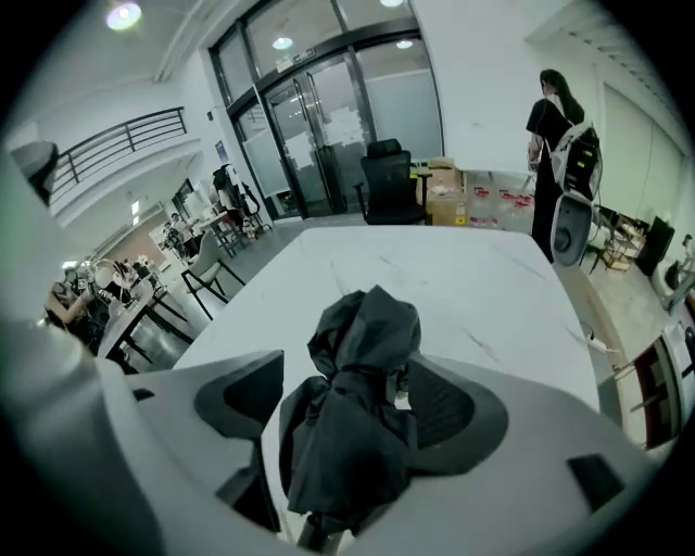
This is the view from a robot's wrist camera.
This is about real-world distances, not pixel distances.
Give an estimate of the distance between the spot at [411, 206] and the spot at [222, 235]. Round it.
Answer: 3.3 m.
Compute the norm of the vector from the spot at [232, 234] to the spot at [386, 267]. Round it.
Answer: 3.9 m.
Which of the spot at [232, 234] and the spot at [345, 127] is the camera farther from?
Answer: The spot at [232, 234].
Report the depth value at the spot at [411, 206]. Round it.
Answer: 1.4 m.
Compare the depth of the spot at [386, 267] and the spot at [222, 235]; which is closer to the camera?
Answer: The spot at [386, 267].
